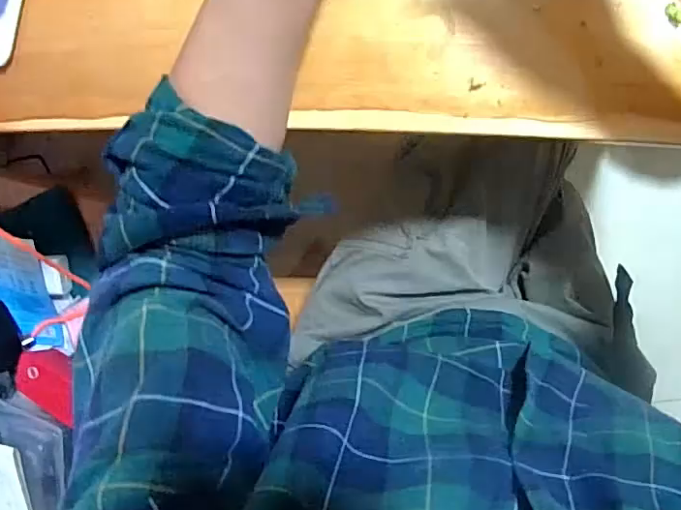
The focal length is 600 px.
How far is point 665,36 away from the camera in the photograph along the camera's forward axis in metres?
0.315

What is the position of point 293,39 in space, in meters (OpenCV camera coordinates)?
(-0.027, -0.108, 0.290)

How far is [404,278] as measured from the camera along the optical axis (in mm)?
490

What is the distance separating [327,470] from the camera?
29.0cm

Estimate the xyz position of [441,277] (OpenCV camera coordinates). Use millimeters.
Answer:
(83, 19, 493)

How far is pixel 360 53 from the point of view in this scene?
0.336m

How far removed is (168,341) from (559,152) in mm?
373

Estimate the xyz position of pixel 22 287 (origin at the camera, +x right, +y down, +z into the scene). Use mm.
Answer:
(-400, 49, 671)

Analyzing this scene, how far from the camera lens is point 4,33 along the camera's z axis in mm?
348

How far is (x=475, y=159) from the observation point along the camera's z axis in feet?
1.549

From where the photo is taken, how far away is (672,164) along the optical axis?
3.298ft

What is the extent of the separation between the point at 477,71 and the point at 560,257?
9.83 inches

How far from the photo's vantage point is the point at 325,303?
0.551 metres

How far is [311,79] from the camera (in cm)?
34.2

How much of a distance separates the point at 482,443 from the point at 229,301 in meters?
0.163
